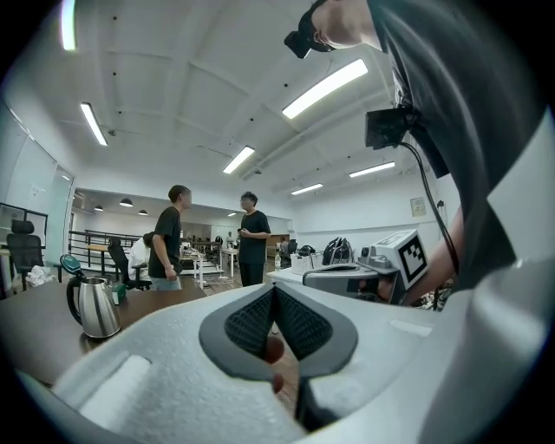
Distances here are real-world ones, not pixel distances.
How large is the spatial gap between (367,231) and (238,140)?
194.90 inches

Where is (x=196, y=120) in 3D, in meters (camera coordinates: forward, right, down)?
(2.399, -1.858, -2.357)

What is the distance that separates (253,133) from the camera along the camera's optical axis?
289.7cm

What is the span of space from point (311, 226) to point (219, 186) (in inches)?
154.64

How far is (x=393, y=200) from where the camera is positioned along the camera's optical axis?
343.3 centimetres

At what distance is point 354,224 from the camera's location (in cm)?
429.6

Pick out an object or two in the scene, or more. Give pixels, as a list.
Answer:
- kettle (93, 308)

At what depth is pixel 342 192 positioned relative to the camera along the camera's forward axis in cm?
462.2

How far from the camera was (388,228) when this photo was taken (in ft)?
11.58

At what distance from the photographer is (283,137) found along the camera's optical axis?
3001mm

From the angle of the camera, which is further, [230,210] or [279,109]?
[230,210]

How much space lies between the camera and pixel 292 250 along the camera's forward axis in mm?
5188

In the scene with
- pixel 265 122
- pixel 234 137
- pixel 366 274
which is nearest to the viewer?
pixel 366 274

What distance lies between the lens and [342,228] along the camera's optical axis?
455.6cm

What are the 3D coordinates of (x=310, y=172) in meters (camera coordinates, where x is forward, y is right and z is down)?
(4.333, 1.252, -1.676)

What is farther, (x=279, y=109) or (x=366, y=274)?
(x=279, y=109)

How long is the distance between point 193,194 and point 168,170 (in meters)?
1.12

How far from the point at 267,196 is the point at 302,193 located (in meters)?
1.58
